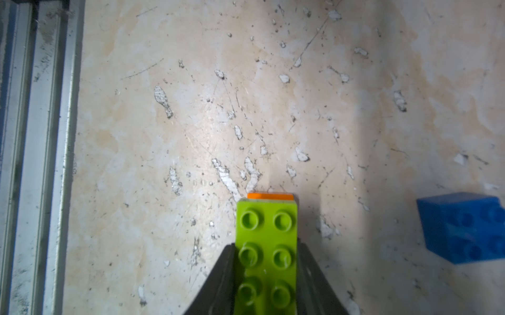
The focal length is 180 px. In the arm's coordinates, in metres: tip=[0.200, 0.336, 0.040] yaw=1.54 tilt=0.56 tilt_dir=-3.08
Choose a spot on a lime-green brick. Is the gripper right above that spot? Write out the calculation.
Lime-green brick: at (266, 218)
Where the gripper would land: (260, 254)
Error right in the picture: about 0.003 m
Error up in the picture: about 0.021 m
Picture right, in the arm's axes = (cos(yaw), sin(yaw)) = (cos(1.54), sin(1.54)) = (0.031, 1.000)
Picture up, in the arm's axes = (-sin(yaw), cos(yaw)) = (-1.000, 0.031)
Move = error right * picture right + error up * picture up = 0.003 * (0.031, 1.000) + 0.021 * (-1.000, 0.031) = (-0.021, 0.004) m
New position = tip + move = (0.200, 0.336) + (-0.021, 0.004) = (0.179, 0.340) m
Length of the move = sqrt((-0.021)^2 + 0.004^2) = 0.021 m
Lined up (within 0.02 m)? 0.021 >= 0.02, so no
